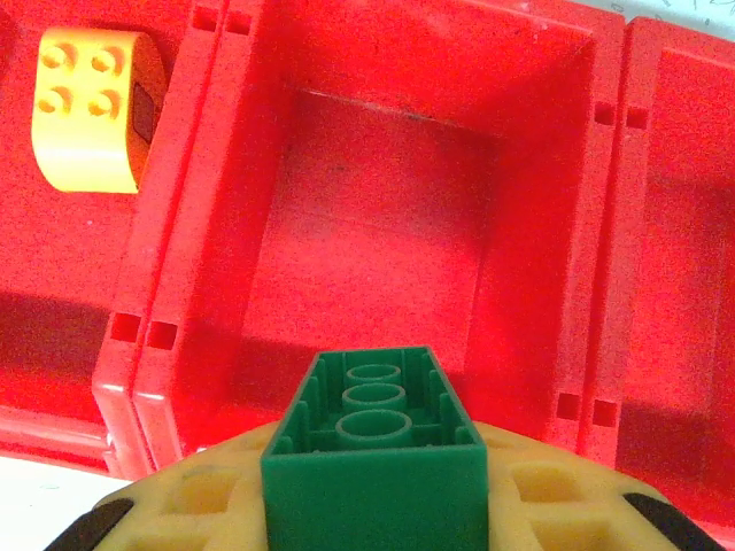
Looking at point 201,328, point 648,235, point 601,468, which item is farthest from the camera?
point 648,235

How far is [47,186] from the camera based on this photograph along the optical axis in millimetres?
187

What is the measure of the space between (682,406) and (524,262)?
0.402ft

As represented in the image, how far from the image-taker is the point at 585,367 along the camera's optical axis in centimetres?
12.7

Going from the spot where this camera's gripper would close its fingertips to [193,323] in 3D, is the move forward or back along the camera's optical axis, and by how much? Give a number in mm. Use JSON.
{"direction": "forward", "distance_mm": 29}

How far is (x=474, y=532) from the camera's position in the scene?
0.063 metres

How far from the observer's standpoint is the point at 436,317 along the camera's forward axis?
0.199 meters

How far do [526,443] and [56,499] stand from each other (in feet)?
0.640

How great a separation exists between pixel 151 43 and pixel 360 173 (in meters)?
0.096

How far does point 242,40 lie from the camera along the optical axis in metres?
0.125

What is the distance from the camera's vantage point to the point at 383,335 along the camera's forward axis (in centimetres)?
19.6

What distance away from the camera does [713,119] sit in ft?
0.551

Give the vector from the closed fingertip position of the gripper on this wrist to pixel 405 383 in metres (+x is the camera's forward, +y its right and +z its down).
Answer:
(0.016, 0.007, -0.009)

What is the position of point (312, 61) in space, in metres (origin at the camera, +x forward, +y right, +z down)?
(0.179, -0.023, -0.086)

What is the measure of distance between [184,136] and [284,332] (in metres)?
0.095

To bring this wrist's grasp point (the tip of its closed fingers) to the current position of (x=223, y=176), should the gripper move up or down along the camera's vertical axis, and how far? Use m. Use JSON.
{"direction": "up", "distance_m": 0.063}

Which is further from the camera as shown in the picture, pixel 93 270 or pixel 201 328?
pixel 93 270

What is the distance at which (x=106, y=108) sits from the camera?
0.156 metres

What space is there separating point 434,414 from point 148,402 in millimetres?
74

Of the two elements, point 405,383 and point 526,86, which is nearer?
point 405,383

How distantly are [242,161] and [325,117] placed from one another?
0.075m

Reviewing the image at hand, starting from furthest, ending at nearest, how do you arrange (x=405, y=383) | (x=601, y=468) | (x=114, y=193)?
(x=114, y=193), (x=405, y=383), (x=601, y=468)

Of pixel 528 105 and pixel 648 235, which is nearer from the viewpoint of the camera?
pixel 528 105

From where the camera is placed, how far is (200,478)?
0.071 meters

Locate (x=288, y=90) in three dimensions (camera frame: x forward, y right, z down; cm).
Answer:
(18.6, -3.4, -7.7)

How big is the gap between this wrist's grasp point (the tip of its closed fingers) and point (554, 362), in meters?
0.062

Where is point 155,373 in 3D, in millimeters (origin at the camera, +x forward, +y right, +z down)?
(114, -55, 25)
